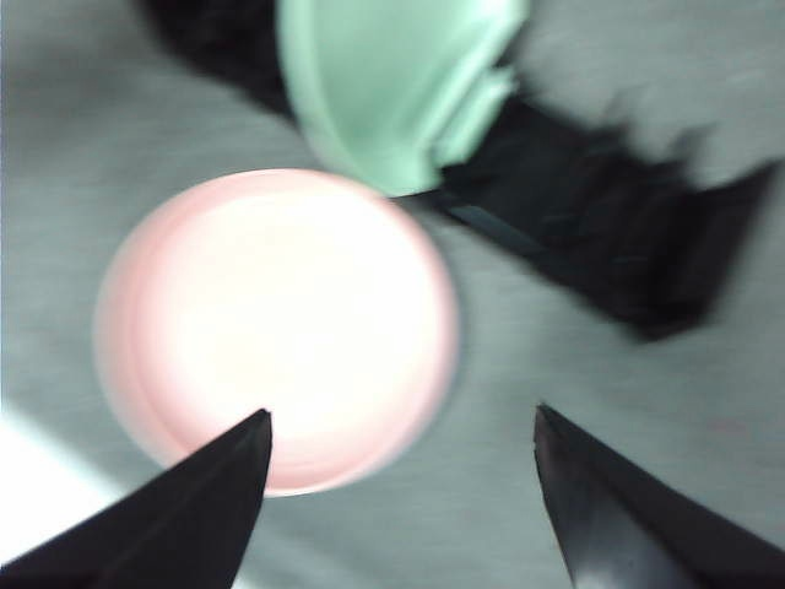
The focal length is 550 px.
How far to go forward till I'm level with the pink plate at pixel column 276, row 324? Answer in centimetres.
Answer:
About 23.2 centimetres
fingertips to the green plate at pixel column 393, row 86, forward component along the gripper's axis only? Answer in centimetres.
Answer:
About 26.3 centimetres
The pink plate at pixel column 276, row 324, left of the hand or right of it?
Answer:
Left
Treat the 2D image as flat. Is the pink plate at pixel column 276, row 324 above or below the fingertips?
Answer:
Above
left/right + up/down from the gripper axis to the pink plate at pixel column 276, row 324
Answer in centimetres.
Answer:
8.4 centimetres to the left / 8.1 centimetres down
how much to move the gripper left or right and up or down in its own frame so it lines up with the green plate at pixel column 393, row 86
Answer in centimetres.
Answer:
0.6 centimetres to the left / 6.7 centimetres up
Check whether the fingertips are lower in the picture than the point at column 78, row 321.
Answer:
Yes
